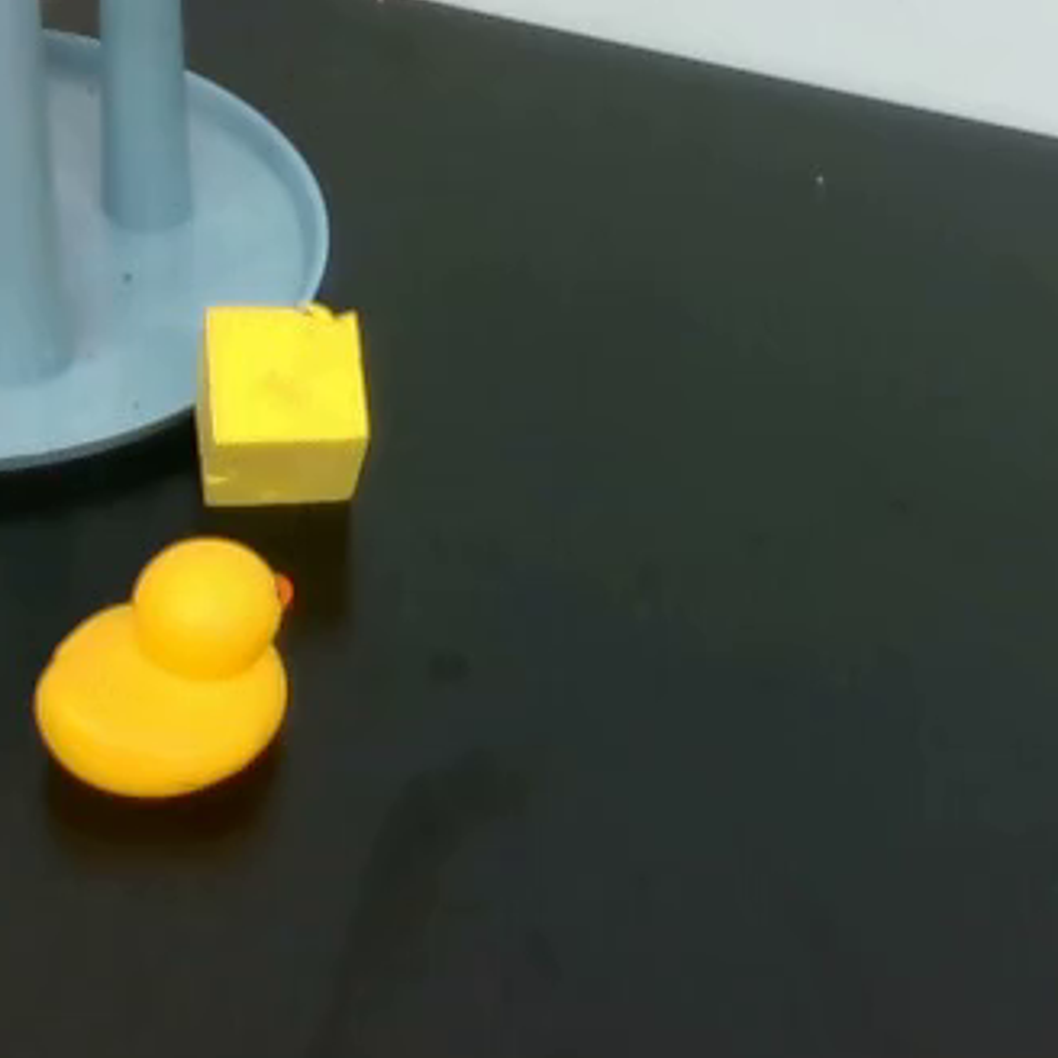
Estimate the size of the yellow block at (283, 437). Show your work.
True size ≈ 4.1 cm
Edge pixels: (283, 308), (283, 508)
Size in the image = 508 - 308 = 200 px
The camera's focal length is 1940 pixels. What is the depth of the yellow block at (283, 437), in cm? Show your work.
Depth = focal length × true size / size in the image = 1940 × 4.1 / 200 = 39.8 cm
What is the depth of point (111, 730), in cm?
33.5
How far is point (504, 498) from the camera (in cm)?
41.7
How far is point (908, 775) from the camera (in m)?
0.383
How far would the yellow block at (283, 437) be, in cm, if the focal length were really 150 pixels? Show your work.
Depth = focal length × true size / size in the image = 150 × 4.1 / 200 = 3.1 cm
